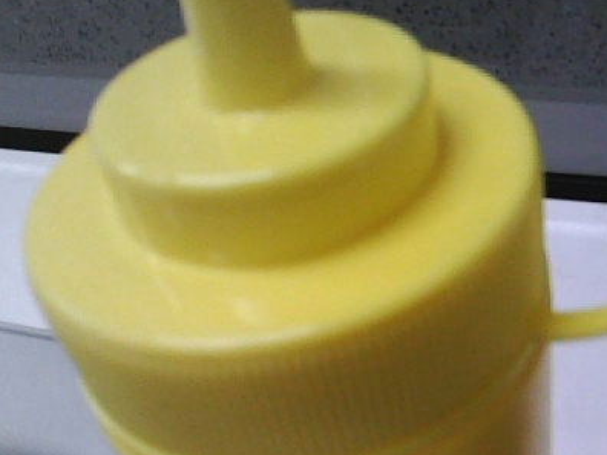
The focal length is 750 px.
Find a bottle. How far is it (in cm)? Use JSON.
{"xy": [287, 264], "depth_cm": 7.4}
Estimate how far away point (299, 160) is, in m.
0.071
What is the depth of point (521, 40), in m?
0.299
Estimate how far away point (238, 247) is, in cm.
7.3
